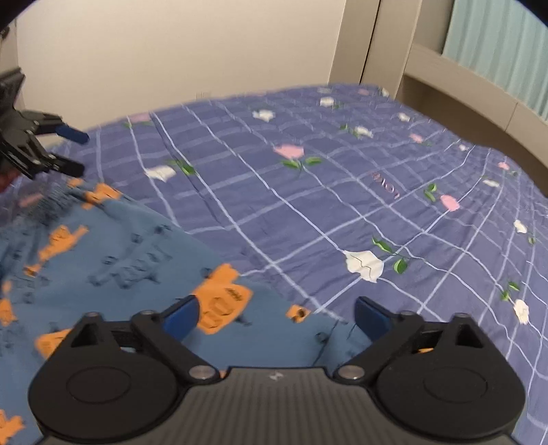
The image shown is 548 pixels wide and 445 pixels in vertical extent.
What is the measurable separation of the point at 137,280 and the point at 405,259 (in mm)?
279

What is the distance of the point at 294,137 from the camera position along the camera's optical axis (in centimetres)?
44.8

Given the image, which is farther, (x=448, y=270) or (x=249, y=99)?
(x=249, y=99)

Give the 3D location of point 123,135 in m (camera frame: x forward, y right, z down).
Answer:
(0.401, -0.303, -0.200)

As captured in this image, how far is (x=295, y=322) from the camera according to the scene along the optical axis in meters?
0.20

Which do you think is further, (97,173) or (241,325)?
(97,173)

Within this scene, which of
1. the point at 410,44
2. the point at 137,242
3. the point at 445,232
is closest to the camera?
the point at 137,242

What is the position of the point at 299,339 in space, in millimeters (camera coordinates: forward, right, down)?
(188, 17, 80)

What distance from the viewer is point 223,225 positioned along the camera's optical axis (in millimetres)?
276

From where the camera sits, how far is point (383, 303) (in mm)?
215

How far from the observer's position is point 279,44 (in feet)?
3.80

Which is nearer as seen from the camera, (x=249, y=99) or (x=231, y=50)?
(x=249, y=99)

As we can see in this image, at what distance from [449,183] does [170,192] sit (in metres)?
0.50

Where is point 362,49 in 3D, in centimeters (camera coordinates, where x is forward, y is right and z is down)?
(124.0, 54.0, -121.1)

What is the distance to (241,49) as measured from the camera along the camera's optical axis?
1075mm

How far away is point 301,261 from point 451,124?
1.52 m

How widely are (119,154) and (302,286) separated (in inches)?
14.53

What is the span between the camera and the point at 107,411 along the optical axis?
35 mm

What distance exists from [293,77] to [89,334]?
1683 millimetres

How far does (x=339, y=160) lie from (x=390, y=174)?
9.6 cm

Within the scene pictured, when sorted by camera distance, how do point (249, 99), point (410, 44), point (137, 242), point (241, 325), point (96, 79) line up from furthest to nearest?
1. point (410, 44)
2. point (96, 79)
3. point (249, 99)
4. point (137, 242)
5. point (241, 325)

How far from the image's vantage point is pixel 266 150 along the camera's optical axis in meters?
0.40

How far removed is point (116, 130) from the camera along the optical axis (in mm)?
412
